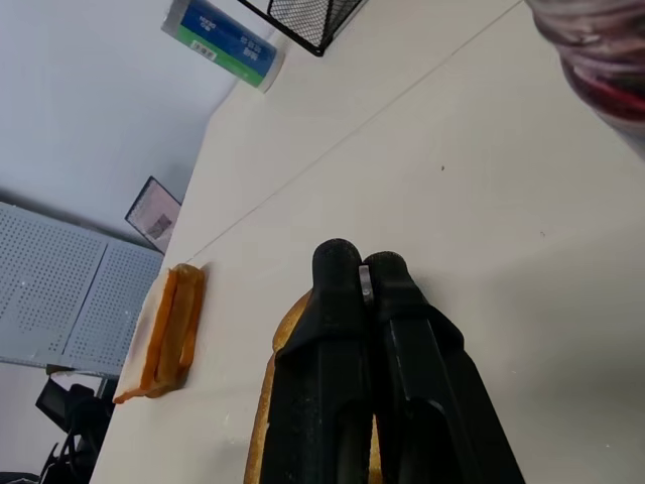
Point (484, 393) is at a depth of 6.2 cm.
Point (175, 17) is at a depth of 48.0 cm.
Point (473, 390) is at a depth of 6.2 cm.
Point (251, 233) is at a depth of 38.7 cm.
Point (333, 343) is at a depth of 6.4 cm.
